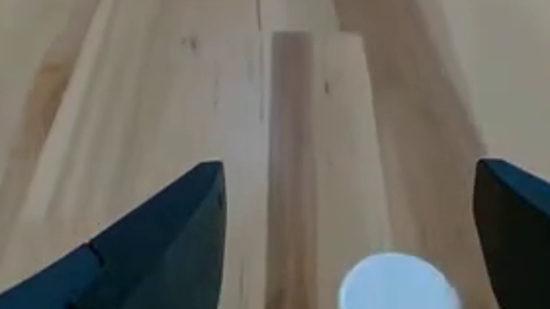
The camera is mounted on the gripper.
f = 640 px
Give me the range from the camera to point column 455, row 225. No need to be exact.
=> 9 inches
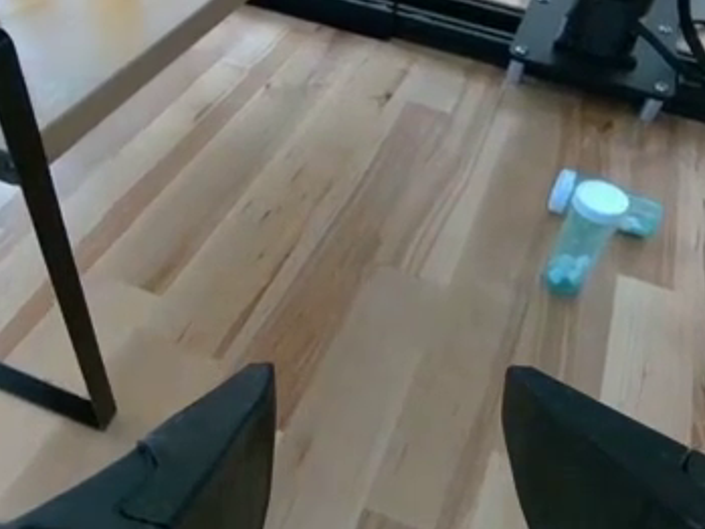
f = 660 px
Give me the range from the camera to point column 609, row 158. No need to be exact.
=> 18 inches
